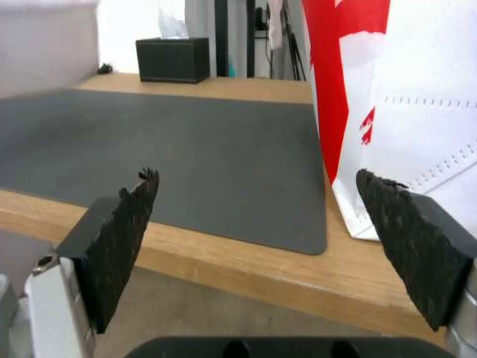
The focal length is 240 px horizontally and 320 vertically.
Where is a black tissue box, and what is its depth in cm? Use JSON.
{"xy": [166, 60], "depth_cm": 75.5}
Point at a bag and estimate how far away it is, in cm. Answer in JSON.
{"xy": [393, 71], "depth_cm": 19.7}
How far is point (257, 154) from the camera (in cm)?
38.8
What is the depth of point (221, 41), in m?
0.947
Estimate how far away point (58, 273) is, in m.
0.069
